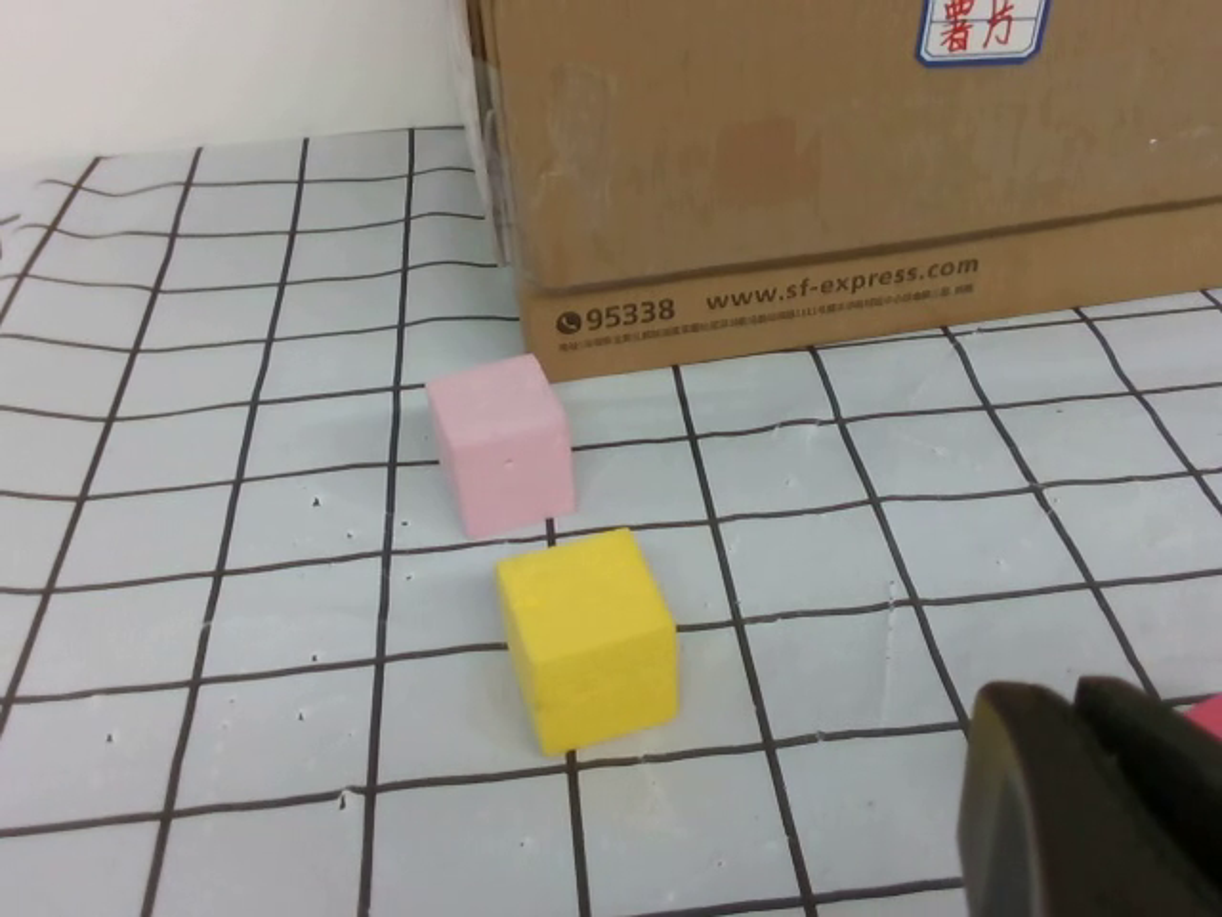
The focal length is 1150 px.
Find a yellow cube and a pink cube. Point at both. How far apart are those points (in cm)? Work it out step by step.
Yellow cube: pixel (587, 619), depth ≈ 26.8 cm
Pink cube: pixel (499, 415), depth ≈ 32.7 cm
Offset in the image plane ≈ 5.7 cm
Depth offset = 32.7 - 26.8 = 5.9 cm
Total distance = √(offset in the image plane² + depth offset²) = √(5.7² + 5.9²) = 8.2 cm
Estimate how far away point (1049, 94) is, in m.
0.35
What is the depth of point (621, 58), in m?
0.32
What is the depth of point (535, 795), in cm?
27.4
